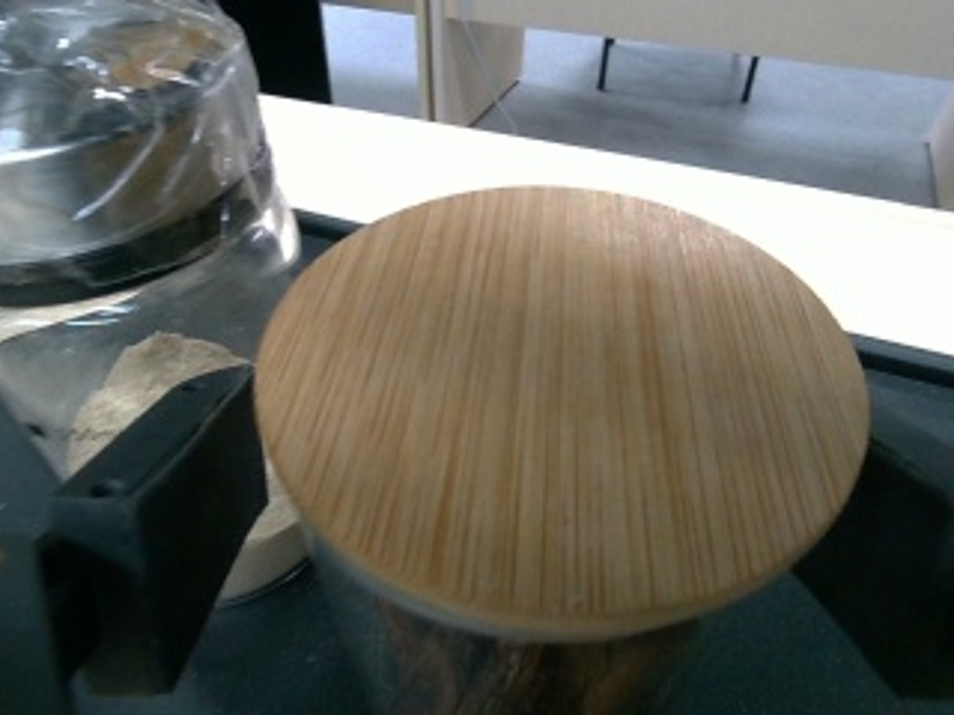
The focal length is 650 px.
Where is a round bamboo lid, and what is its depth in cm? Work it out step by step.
Pixel: (561, 403)
Edges: (257, 414), (866, 414)
Apparent size = 866 - 257 = 609 px
True size ≈ 5.6 cm
Distance from the camera = focal length × true size / apparent size = 650 × 5.6 / 609 = 6.0 cm
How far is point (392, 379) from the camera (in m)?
0.063
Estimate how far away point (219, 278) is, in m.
0.094
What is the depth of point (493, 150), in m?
0.326
